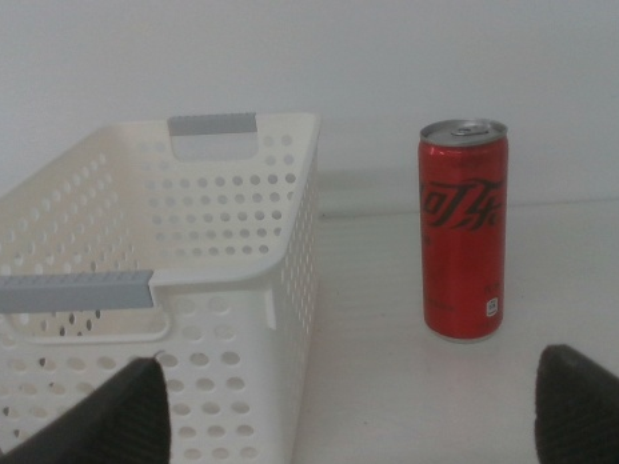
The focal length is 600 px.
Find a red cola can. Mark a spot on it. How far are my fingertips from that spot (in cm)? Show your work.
Where the fingertips would meet: at (359, 388), depth ≈ 11.9 cm
Red cola can: at (462, 144), depth ≈ 35.7 cm
Forward = object depth − fingertip depth = 35.7 − 11.9 = 23.8 cm
Right of the fingertips ≈ 6.8 cm
Down from the fingertips ≈ -8.7 cm
Total distance = √(forward² + right² + down²) = √(23.8² + 6.8² + (-8.7)²) = 26.2 cm
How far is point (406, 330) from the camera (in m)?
0.455
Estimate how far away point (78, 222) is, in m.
0.422
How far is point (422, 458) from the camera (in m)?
0.343
